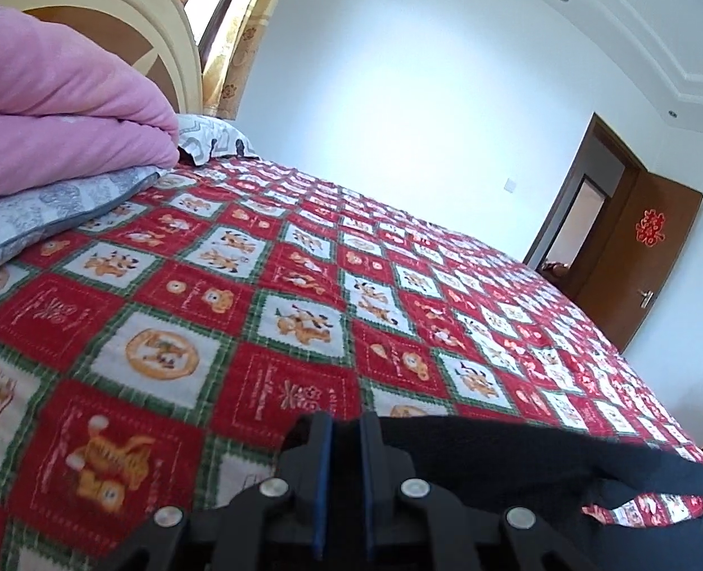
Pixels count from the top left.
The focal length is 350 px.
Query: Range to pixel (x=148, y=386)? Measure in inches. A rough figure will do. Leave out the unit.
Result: 7
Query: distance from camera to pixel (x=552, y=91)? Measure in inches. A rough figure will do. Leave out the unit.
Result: 80
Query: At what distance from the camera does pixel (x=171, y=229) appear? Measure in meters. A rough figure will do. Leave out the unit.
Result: 0.39
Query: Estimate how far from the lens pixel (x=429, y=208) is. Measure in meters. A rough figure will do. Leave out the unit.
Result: 2.40
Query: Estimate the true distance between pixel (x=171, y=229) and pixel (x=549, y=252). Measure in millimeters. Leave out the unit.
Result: 4964
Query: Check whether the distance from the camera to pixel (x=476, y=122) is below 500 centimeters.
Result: Yes
